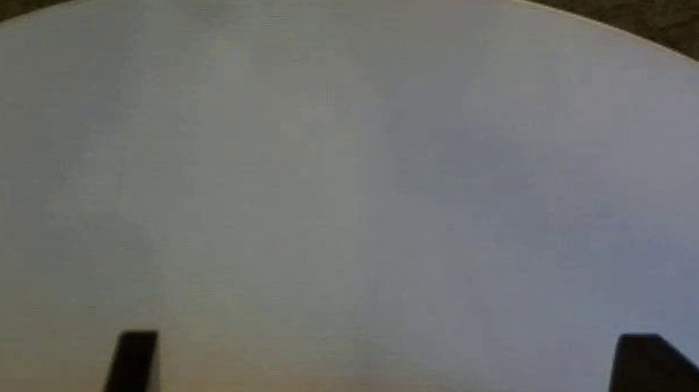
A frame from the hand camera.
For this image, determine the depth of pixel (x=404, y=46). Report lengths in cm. Approximately 61.7 centimetres.
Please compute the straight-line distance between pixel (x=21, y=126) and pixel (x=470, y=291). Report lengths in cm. It's about 35.9 centimetres.
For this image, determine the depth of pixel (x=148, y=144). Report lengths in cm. Estimated at 62.1 centimetres.
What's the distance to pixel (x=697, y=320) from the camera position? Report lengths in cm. About 63.9 centimetres.
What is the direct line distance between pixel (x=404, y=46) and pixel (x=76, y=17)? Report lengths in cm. Close to 24.2 centimetres.
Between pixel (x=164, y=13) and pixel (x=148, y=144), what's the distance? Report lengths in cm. My estimate is 9.7 centimetres.
